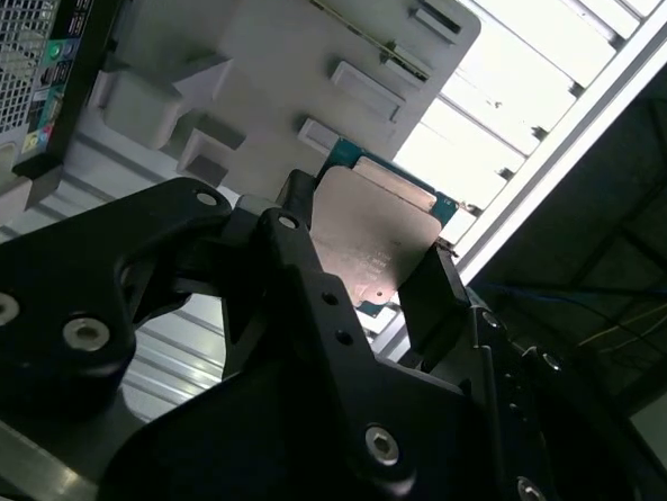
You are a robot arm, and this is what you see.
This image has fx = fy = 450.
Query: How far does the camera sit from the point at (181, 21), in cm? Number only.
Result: 31.2
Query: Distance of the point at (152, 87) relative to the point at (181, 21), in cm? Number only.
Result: 14.2
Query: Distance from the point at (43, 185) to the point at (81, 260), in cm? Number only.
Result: 32.4
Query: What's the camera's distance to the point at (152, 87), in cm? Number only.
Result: 20.3
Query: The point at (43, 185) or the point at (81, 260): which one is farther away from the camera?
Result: point at (43, 185)
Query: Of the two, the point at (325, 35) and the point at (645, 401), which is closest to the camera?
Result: point at (325, 35)
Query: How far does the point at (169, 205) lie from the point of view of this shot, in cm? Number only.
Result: 9.6
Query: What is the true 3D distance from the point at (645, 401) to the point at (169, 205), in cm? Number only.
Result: 147.7
